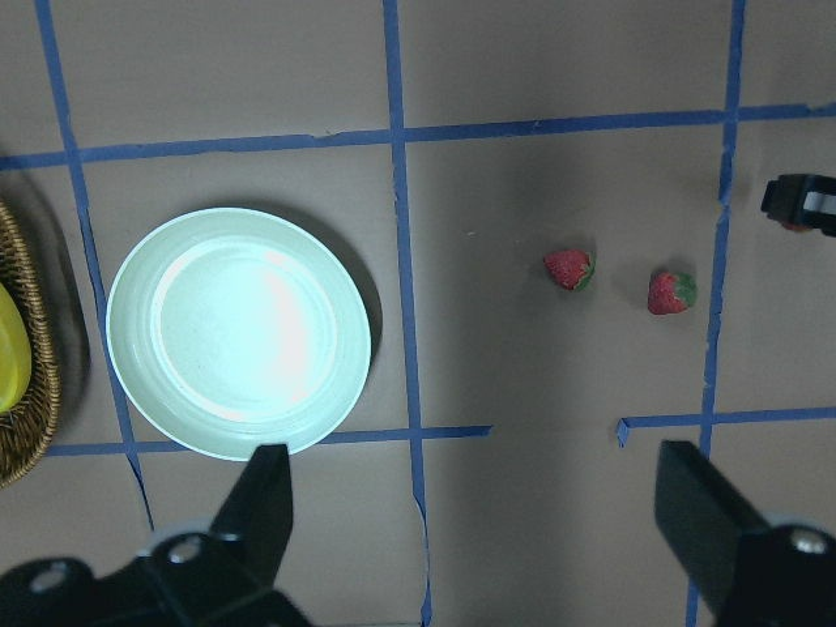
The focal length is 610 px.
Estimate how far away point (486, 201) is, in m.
0.451
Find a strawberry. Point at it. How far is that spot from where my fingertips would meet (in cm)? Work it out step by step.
Where the fingertips would meet: pixel (472, 459), depth ~ 15.9 cm
Strawberry: pixel (570, 268), depth ~ 43.7 cm
Ahead = object depth - fingertip depth = 43.7 - 15.9 = 27.8 cm
Right of the fingertips ~ 9.0 cm
Down from the fingertips ~ -6.9 cm
Total distance = sqrt(ahead**2 + right**2 + down**2) = sqrt(27.8**2 + 9.0**2 + (-6.9)**2) = 30.0 cm
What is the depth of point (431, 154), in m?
0.442
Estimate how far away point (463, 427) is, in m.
0.502
